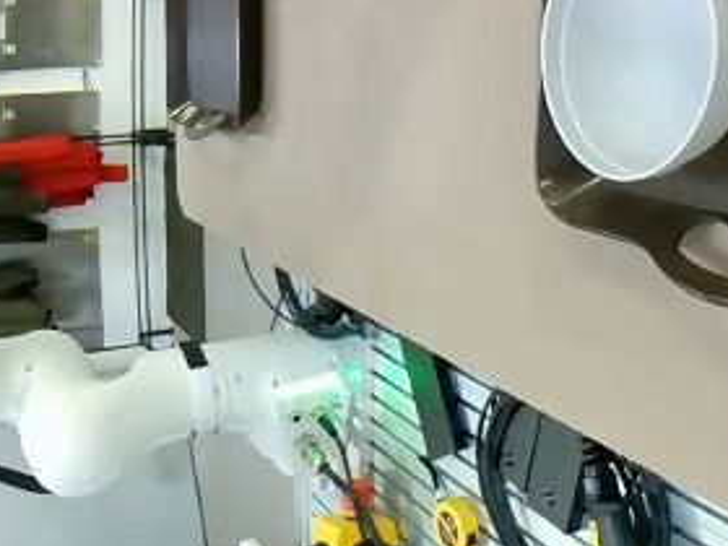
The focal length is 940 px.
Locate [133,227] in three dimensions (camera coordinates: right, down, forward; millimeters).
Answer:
(-973, -197, 3915)

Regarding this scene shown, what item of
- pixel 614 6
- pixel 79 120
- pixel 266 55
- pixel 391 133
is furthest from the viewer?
pixel 79 120

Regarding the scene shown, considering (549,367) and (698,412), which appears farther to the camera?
(549,367)

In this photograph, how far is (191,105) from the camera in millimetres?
1120

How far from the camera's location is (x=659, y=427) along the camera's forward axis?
0.465 metres

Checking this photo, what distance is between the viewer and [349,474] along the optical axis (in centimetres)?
108.0

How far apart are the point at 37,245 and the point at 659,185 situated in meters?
3.644

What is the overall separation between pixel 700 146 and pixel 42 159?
141.95 inches

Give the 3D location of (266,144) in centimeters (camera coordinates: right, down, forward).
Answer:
(-9.9, -12.9, 94.0)

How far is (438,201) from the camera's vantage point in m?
0.644

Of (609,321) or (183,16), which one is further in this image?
(183,16)

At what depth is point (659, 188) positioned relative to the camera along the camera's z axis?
0.448 metres

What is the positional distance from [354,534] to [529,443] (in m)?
0.335

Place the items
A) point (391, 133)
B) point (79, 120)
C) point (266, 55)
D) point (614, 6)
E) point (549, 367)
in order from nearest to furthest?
point (614, 6) < point (549, 367) < point (391, 133) < point (266, 55) < point (79, 120)

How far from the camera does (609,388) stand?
0.499 metres

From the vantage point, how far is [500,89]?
1.865 feet

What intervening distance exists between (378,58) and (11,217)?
3.247 m

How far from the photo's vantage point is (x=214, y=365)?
1.094 meters

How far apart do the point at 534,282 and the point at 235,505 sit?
3933mm

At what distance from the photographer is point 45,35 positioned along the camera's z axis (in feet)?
12.141

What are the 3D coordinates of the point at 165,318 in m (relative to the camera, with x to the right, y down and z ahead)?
(-0.869, 0.192, 4.058)

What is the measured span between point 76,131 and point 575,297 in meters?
3.625

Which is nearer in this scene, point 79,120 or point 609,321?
point 609,321
